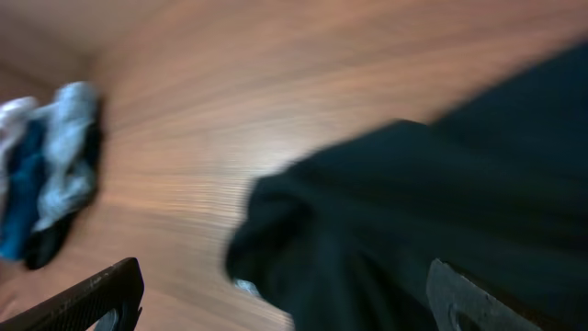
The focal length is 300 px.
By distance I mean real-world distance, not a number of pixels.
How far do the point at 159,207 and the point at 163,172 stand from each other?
0.047 metres

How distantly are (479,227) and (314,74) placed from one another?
187 millimetres

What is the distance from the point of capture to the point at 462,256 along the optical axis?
0.560ft

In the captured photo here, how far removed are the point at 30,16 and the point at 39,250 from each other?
511mm

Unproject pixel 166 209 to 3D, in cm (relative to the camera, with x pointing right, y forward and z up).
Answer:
(-14.9, 35.5, -5.3)

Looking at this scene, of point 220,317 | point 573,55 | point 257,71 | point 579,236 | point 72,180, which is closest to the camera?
point 579,236

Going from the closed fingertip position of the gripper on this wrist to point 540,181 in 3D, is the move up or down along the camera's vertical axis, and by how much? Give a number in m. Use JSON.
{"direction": "up", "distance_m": 0.026}

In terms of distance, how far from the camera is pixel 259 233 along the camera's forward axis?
244 mm

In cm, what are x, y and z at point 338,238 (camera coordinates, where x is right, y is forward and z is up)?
(3.3, 21.1, -5.2)

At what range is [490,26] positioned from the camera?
203 millimetres

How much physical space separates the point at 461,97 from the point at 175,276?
30.5 cm

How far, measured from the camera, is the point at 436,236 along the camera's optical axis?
0.595 ft

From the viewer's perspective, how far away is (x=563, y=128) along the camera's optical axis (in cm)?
16.3

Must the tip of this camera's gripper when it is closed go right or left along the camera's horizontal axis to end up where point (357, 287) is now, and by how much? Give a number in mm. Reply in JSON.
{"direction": "right", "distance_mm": 44}

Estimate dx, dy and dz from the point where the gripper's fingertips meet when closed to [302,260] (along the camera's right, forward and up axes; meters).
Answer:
(0.009, 0.130, -0.038)

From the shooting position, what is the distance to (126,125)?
497mm

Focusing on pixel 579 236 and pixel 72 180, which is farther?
pixel 72 180

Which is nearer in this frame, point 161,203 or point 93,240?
point 161,203

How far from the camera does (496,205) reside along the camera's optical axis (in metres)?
0.169

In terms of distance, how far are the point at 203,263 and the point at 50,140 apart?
0.419 meters

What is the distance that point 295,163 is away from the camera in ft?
0.853

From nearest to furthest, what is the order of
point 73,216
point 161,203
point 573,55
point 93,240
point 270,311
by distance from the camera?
point 573,55 → point 270,311 → point 161,203 → point 93,240 → point 73,216

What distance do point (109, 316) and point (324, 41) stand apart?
276 millimetres

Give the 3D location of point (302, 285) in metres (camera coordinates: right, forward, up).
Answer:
(0.008, 0.218, -0.088)

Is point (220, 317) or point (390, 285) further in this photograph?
point (220, 317)

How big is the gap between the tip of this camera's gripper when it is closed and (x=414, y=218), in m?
0.126

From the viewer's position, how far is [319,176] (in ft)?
0.773
